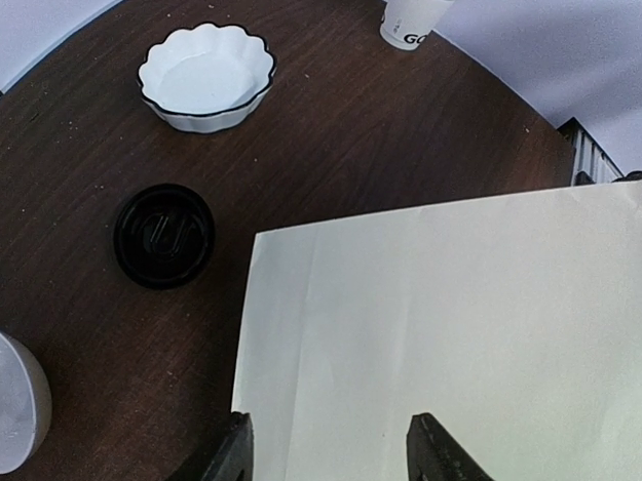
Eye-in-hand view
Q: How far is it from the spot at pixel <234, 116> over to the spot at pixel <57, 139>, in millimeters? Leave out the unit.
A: 203
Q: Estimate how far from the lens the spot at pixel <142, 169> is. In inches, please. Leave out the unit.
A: 11.8
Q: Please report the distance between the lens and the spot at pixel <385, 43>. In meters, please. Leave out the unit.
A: 0.427
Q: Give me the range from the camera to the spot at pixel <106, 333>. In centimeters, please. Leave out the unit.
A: 24.9
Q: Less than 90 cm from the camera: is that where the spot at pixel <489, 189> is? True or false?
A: True
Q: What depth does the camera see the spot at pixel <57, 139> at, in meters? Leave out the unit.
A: 0.288
